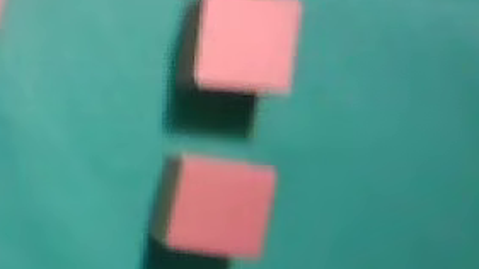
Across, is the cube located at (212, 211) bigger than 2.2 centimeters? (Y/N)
Y
